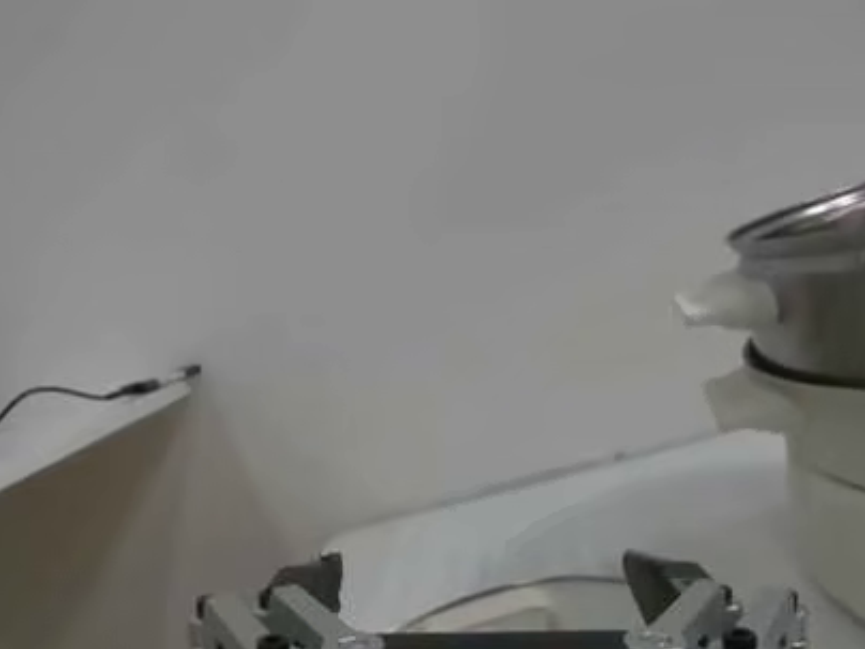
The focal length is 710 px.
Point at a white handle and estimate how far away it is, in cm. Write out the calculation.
Location: (733, 303)
Opposite edges: (675, 300), (776, 300)
Span in pixels = 776 - 675 = 101 px
Real span ≈ 5.2 cm
Distance = focal length × real span / span in pixels = 710 × 5.2 / 101 = 36.6 cm
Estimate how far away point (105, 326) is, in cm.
74.8
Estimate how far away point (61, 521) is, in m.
0.800
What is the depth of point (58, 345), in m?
0.756
